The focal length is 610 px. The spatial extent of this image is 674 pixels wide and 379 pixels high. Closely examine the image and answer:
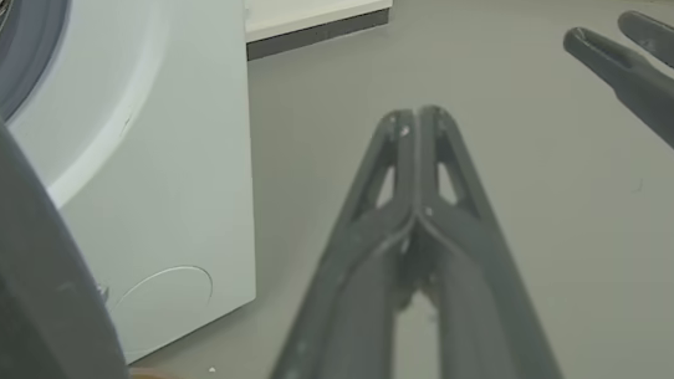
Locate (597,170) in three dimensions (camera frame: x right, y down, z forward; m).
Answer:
(0.450, -0.028, 1.024)

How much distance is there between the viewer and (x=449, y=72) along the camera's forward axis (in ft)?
4.198

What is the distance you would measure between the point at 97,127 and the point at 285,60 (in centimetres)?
79.3

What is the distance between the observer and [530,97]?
3.978ft

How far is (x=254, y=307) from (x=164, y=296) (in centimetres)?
14.9

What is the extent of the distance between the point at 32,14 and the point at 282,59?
0.852 meters

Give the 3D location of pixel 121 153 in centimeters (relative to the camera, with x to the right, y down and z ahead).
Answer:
(-18.4, -3.3, 55.9)

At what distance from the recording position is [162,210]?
62.3 centimetres

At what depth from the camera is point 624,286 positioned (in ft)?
2.728

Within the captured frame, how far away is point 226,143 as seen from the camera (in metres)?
0.621

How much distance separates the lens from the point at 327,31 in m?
1.366

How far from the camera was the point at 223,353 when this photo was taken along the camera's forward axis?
2.513 ft

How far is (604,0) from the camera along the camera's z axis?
165.3cm

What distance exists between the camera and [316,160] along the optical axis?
40.91 inches

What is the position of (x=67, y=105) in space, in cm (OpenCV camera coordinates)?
(-21.7, -7.0, 52.6)
